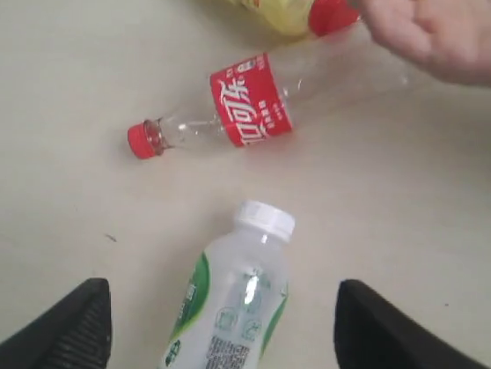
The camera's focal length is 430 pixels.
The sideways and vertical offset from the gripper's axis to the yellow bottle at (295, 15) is 5.9 cm right and 8.2 cm up.
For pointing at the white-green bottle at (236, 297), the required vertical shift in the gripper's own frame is down.
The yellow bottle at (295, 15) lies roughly 28.8 cm from the fingertips.
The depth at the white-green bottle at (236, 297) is 25.4 cm.
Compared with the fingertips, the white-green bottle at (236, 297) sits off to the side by 0.8 cm right.
